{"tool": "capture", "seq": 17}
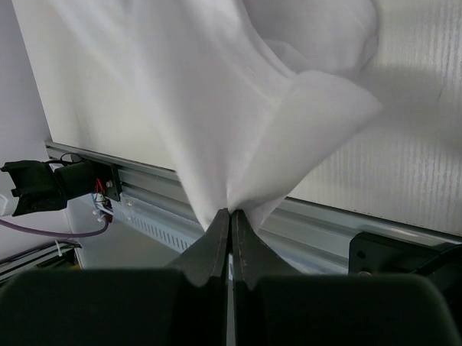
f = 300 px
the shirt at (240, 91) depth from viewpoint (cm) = 24
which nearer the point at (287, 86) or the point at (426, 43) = point at (426, 43)
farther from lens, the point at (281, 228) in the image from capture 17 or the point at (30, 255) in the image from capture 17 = point at (30, 255) in the image from capture 17
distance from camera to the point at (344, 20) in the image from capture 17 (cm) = 19
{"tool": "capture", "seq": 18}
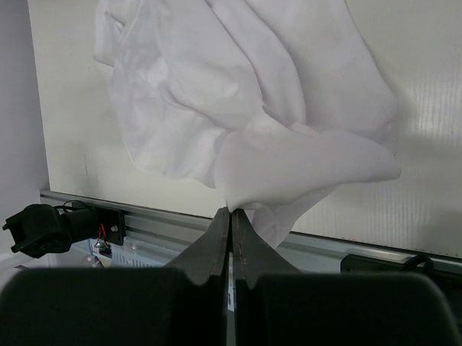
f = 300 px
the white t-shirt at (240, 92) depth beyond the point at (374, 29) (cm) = 8
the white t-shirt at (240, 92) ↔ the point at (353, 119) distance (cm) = 13
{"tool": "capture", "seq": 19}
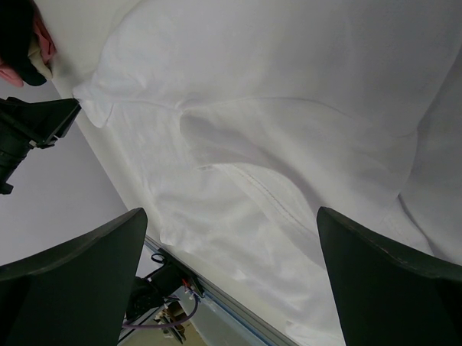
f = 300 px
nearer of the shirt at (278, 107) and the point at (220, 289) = shirt at (278, 107)
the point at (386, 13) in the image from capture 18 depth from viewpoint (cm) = 26
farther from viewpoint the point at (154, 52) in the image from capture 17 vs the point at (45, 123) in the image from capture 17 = point at (45, 123) in the image from capture 17
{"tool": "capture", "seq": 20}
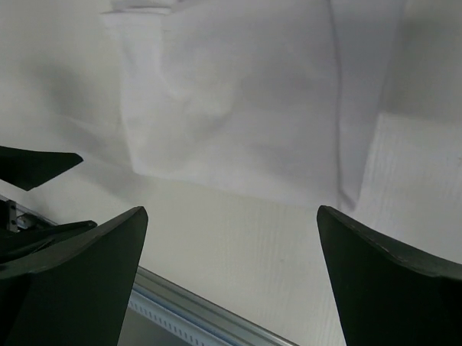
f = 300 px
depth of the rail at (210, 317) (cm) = 42
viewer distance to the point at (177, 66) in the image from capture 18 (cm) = 41
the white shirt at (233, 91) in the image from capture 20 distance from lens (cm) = 25
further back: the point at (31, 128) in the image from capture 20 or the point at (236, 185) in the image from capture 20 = point at (31, 128) in the image from capture 20
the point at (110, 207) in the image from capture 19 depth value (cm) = 91
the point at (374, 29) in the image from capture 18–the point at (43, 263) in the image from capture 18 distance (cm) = 93
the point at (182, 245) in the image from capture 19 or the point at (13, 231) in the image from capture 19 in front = point at (182, 245) in the image from capture 19
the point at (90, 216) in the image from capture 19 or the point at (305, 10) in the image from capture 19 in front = point at (305, 10) in the image from capture 19
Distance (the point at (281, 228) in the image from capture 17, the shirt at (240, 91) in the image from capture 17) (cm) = 14
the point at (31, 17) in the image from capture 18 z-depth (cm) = 72
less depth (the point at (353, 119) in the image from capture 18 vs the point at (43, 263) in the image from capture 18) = point at (353, 119) in the image from capture 18
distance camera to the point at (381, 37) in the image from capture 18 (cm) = 27
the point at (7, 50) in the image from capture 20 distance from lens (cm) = 39
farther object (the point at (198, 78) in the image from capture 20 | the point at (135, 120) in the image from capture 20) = point at (135, 120) in the image from capture 20
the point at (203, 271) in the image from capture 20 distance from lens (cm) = 38
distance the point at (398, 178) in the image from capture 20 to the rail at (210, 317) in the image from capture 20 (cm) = 32
